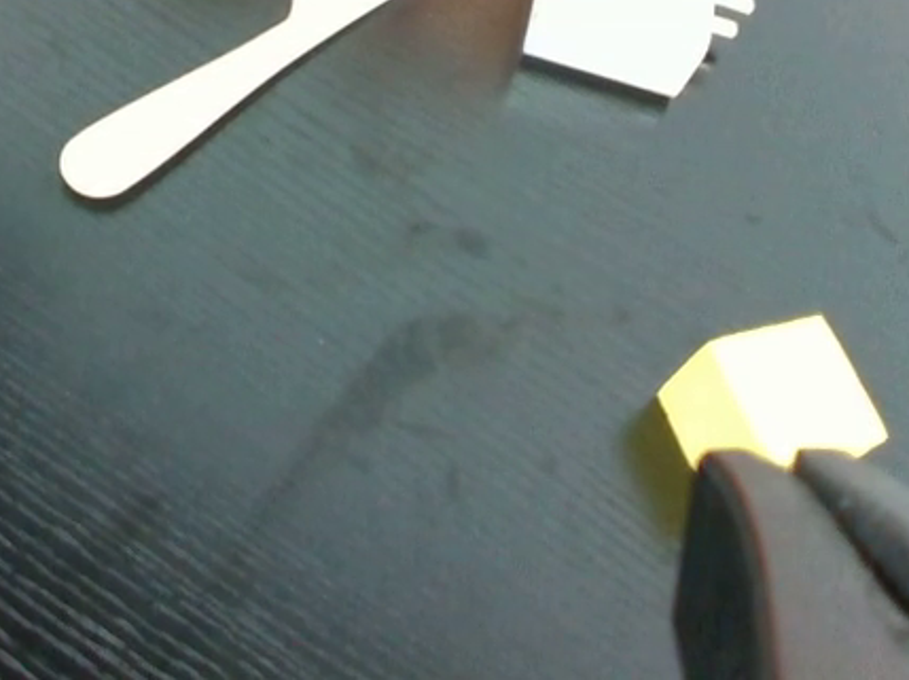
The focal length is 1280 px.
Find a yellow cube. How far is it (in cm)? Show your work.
Location: (774, 390)
Endpoints: (668, 423), (858, 380)
Span in the image = √((858 - 668)² + (423 - 380)²) = 195 px
Actual span ≈ 5.0 cm
Distance = focal length · actual span / span in the image = 1280 · 5.0 / 195 = 32.8 cm
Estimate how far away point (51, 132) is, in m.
0.38
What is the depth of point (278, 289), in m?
0.36
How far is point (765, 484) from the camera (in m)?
0.11
